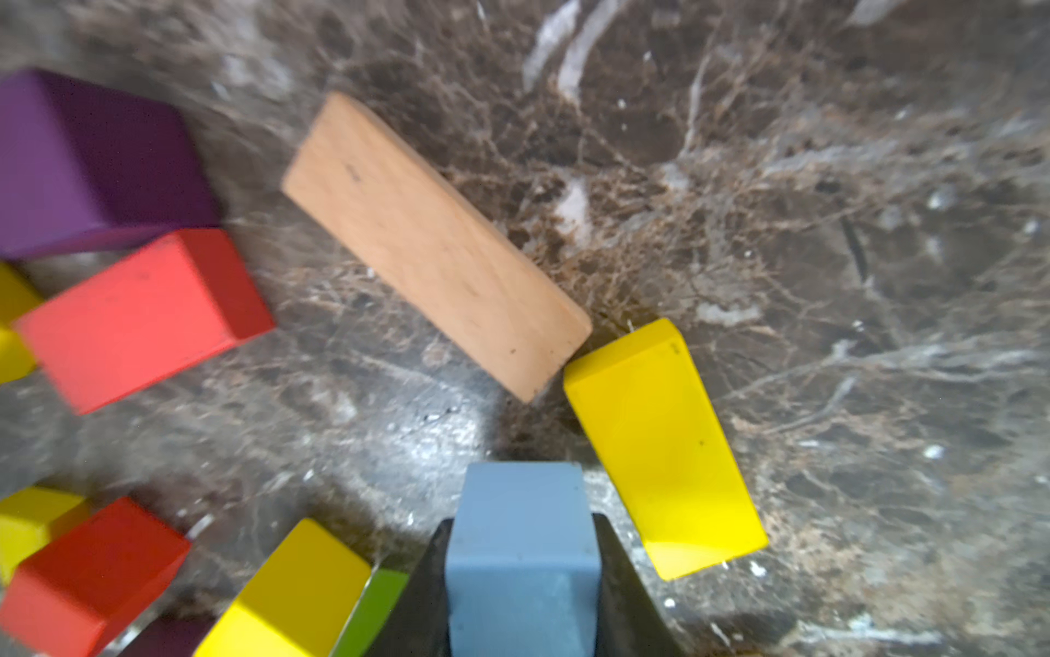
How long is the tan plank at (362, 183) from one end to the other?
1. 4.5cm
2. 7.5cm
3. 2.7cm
2
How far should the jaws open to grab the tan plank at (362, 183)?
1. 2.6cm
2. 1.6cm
1
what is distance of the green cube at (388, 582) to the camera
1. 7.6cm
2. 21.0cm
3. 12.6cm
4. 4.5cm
3
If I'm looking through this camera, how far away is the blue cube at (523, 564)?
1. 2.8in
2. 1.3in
1
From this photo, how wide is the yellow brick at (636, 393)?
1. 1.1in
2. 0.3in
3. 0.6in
1
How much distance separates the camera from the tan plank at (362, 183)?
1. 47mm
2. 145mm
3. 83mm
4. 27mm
3
